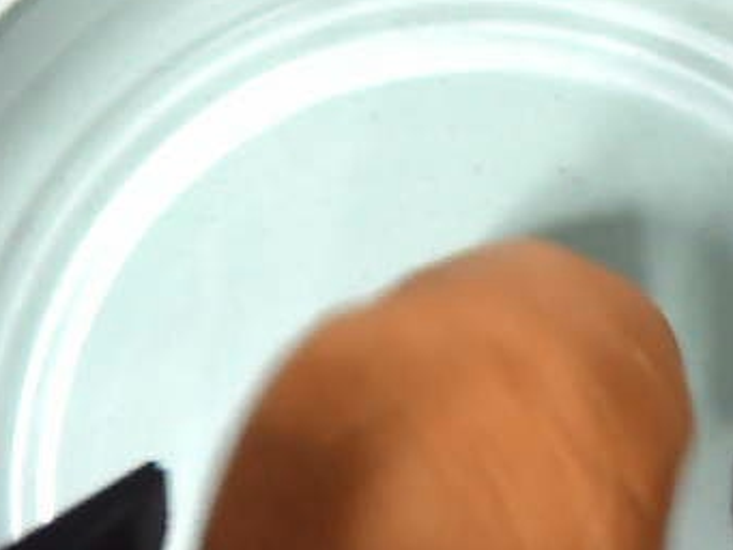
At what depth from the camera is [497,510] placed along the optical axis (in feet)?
0.293

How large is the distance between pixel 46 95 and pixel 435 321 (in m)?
0.082

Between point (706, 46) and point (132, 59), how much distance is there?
0.084 metres

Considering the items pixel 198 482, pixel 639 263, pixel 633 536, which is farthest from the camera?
pixel 198 482

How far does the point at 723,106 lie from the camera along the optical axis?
4.96 inches

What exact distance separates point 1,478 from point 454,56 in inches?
3.96

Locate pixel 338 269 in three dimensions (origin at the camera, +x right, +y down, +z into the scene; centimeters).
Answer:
(-0.4, -0.1, 14.9)

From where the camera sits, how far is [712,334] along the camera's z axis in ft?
0.432

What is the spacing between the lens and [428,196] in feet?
0.472

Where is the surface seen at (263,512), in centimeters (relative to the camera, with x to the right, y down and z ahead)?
(-1.0, 2.3, 9.8)

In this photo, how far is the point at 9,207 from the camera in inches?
6.26

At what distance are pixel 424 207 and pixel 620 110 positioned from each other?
0.104ft

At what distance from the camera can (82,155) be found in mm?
157

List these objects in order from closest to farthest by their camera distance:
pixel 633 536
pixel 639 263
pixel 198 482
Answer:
pixel 633 536, pixel 639 263, pixel 198 482

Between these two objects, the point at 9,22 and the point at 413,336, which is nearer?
the point at 413,336

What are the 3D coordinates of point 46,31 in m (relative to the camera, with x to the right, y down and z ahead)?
(-0.046, -0.036, 0.147)

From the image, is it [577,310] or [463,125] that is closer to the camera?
[577,310]

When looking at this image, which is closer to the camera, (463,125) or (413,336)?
(413,336)

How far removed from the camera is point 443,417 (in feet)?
0.306

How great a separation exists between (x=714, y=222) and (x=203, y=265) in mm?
78

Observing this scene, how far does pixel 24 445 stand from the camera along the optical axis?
166mm

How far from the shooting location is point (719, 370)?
0.435 ft

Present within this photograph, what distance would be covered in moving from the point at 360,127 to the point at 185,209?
31 millimetres
